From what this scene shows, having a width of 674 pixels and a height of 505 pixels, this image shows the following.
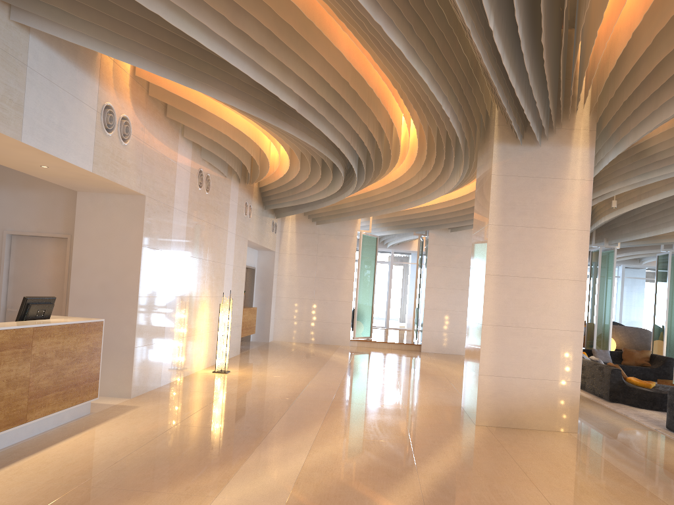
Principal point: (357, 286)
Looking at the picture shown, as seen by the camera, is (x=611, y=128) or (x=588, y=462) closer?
(x=588, y=462)

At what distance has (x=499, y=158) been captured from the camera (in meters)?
7.28

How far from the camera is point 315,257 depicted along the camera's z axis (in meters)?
17.3

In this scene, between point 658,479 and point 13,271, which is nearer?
point 658,479

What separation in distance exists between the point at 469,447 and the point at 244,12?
4.68m

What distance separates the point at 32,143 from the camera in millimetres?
5030

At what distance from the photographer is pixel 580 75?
684 centimetres

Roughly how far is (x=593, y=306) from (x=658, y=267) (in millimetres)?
2438

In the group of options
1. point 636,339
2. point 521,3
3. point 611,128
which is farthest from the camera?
point 636,339

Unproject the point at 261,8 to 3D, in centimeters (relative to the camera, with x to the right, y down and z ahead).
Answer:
(-80, -233, 491)

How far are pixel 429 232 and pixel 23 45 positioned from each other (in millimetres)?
12989

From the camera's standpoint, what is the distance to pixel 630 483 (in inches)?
205

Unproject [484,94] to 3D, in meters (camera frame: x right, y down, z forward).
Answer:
(1.50, -2.26, 6.87)

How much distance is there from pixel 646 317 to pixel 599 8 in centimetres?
2181

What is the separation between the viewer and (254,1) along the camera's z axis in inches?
189

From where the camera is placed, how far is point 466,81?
6296mm

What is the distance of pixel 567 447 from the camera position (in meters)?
6.40

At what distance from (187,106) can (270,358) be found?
6284 mm

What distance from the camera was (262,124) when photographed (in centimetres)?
829

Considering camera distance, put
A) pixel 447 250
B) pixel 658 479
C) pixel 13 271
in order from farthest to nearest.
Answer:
pixel 447 250, pixel 13 271, pixel 658 479

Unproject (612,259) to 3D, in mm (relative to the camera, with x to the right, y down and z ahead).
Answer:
(7474, -784, 17093)

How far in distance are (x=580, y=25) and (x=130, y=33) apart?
3970 millimetres

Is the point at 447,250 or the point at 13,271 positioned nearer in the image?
the point at 13,271
